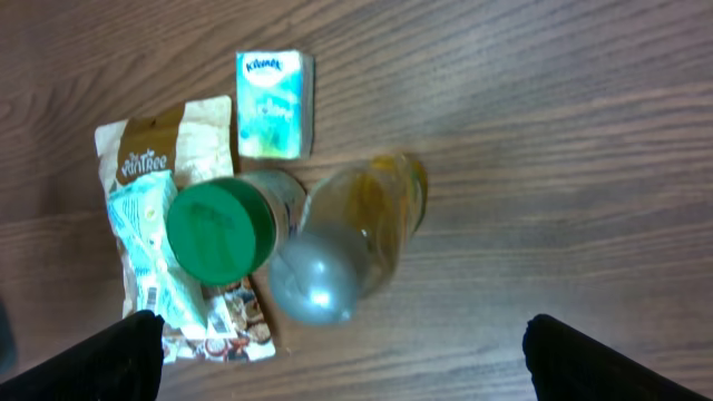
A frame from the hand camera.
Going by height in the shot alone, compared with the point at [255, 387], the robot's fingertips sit higher.
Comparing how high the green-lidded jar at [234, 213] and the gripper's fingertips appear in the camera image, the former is higher.
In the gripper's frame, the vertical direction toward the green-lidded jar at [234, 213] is down.
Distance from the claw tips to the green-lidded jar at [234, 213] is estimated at 0.140 metres.
